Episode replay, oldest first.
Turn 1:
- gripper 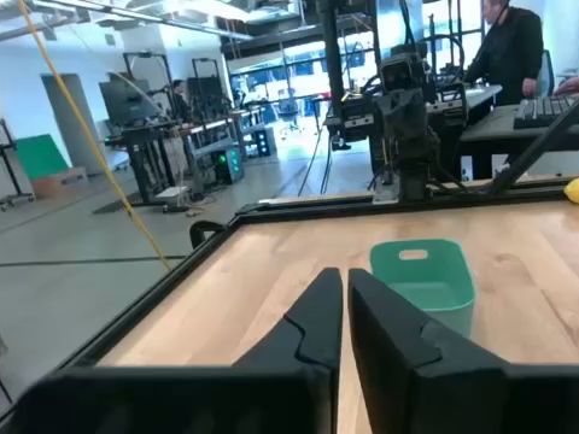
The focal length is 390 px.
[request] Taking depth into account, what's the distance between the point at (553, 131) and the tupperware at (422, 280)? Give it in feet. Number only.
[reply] 1.3
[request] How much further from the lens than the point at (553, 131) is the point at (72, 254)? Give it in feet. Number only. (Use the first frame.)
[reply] 9.4
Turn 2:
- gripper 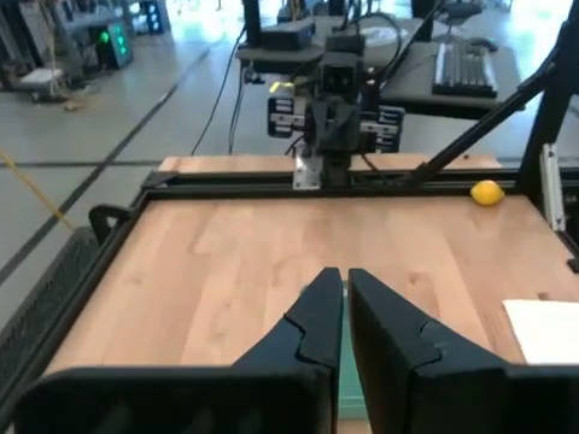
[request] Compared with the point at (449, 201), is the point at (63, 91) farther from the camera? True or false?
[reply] true
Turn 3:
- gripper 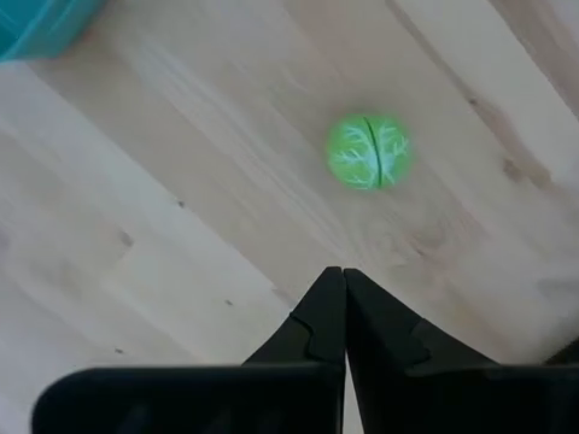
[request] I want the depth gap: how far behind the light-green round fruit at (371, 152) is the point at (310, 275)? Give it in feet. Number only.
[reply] 0.2
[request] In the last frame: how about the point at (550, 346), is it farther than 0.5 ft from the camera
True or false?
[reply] true
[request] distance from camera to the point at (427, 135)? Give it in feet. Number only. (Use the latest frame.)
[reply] 0.9
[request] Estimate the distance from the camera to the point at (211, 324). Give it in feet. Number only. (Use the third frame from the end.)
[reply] 1.6
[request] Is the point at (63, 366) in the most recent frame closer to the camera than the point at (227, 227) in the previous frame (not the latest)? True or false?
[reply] true
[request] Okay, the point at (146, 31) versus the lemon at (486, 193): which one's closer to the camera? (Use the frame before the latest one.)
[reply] lemon at (486, 193)
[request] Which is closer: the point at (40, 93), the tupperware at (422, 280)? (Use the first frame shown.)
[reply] tupperware at (422, 280)
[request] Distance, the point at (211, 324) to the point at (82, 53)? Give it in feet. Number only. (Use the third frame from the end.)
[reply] 20.3
